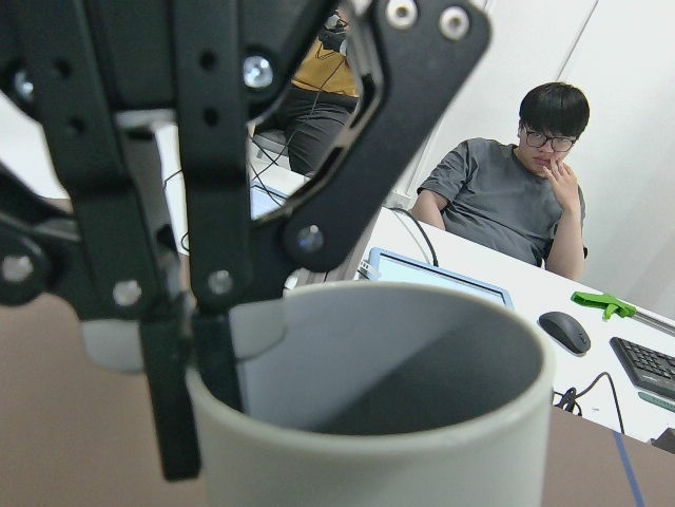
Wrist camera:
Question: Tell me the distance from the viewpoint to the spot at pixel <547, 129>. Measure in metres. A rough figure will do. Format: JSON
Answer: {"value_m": 1.42}

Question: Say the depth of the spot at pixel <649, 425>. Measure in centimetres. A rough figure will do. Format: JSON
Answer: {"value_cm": 82}

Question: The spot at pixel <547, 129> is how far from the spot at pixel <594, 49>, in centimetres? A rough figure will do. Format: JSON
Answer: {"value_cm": 99}

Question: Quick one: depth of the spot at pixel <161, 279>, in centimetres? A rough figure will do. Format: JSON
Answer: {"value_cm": 11}

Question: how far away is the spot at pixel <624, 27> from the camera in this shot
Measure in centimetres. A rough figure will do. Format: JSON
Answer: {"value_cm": 204}

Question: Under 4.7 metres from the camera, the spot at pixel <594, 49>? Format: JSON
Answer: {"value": true}

